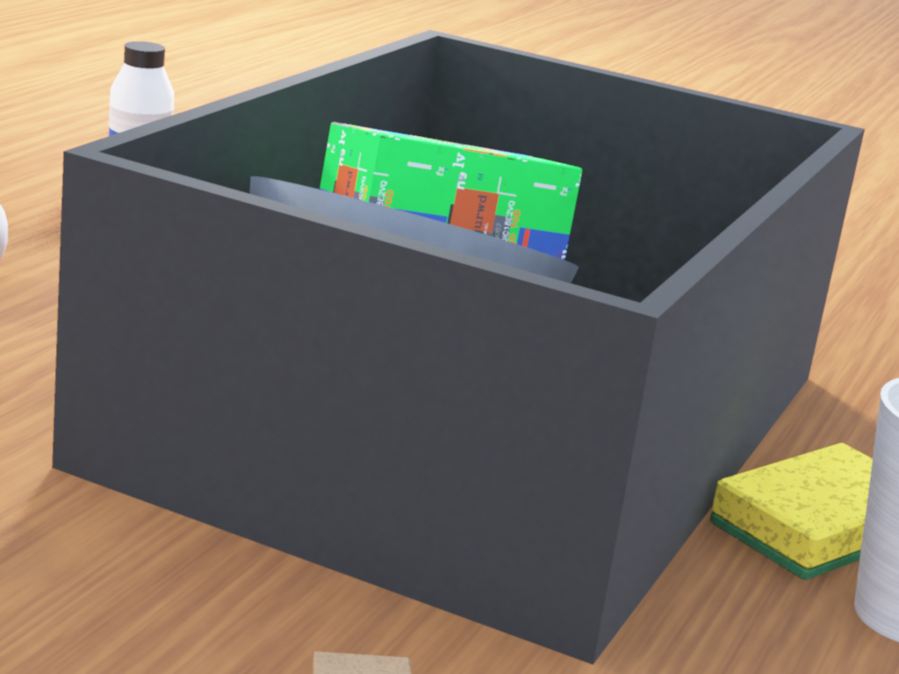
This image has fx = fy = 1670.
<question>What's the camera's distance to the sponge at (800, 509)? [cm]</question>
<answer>86.4</answer>
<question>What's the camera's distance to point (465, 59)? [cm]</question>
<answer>111.9</answer>
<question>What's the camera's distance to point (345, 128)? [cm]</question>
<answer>87.5</answer>
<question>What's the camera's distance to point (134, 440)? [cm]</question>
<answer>83.0</answer>
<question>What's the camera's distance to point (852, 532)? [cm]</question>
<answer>85.9</answer>
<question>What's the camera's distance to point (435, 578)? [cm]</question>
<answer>77.7</answer>
